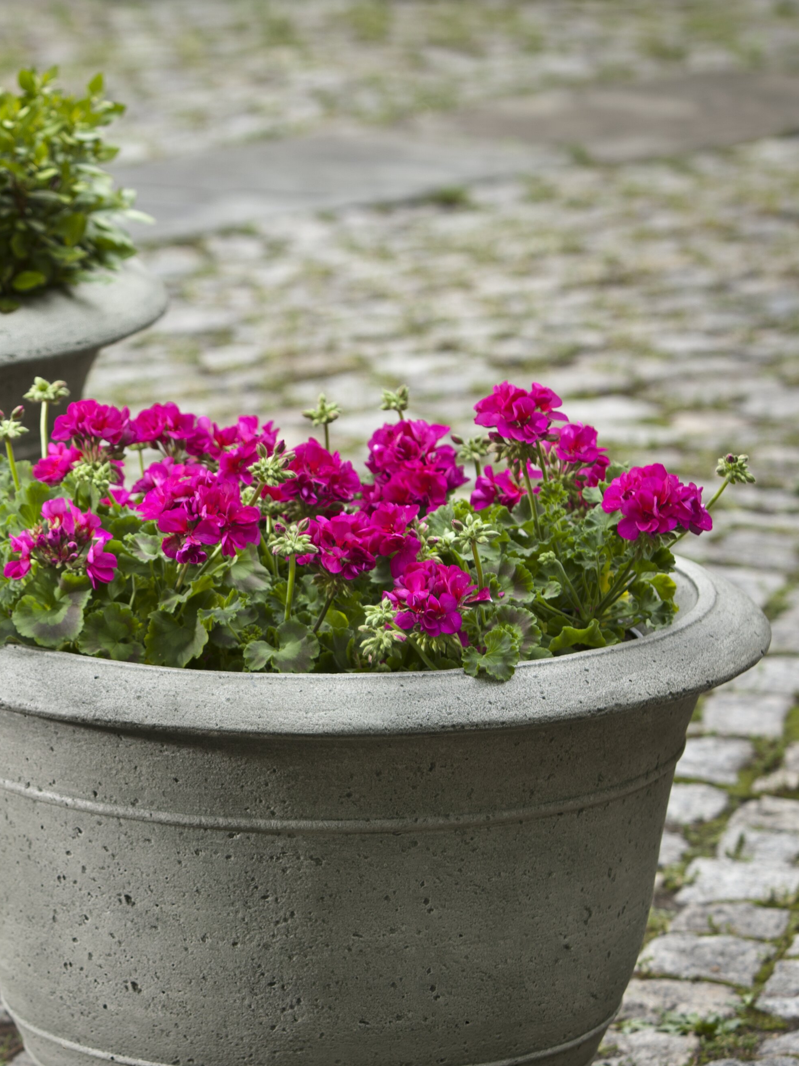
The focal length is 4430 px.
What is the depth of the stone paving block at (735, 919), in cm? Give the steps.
Edges: (677, 915), (787, 925)
Real span ≈ 18.4 cm
Span in the image = √((787 − 677)² + (925 − 915)²) = 110 px
Depth = focal length × real span ÷ span in the image = 4430 × 18.4 ÷ 110 = 741.0 cm
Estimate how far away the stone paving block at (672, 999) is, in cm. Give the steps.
Edges: (622, 998), (740, 1001)
Real span ≈ 18.2 cm
Span in the image = √((740 − 622)² + (1001 − 998)²) = 118 px
Depth = focal length × real span ÷ span in the image = 4430 × 18.2 ÷ 118 = 683.3 cm
